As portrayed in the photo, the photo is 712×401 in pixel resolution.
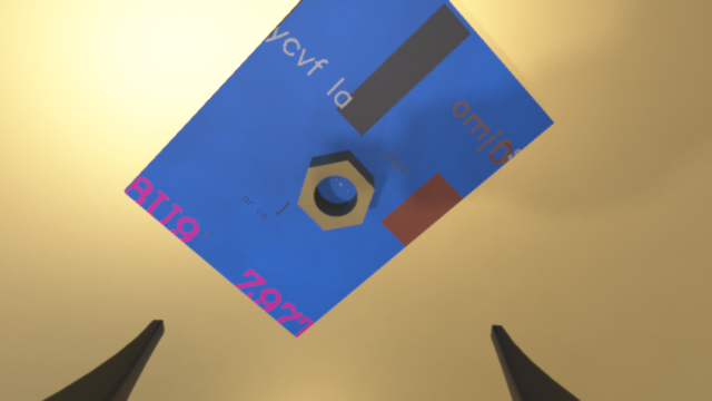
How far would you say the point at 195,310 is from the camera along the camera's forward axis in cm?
31.7

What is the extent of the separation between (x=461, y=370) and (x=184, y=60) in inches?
9.06

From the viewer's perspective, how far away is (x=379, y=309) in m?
0.31

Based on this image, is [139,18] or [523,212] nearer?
[139,18]

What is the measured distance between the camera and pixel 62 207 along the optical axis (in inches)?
11.61

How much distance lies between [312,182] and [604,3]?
155 mm

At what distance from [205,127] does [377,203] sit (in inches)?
3.60

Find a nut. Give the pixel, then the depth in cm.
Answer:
[330,209], 26.8 cm

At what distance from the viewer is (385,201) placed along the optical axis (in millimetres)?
276

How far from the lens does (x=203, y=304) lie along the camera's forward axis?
12.41 inches

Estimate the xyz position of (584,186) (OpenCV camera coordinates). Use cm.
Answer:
(11.7, -0.7, 28.3)

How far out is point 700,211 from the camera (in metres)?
0.29

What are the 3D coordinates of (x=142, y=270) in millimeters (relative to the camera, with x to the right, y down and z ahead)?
(-119, 39, 308)

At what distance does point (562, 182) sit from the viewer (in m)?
0.28

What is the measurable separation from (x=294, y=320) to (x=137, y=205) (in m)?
0.10

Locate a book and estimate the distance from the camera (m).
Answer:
[329, 100], 0.258 m

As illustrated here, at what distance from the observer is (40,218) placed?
298mm

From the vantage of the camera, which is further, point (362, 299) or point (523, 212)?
point (362, 299)
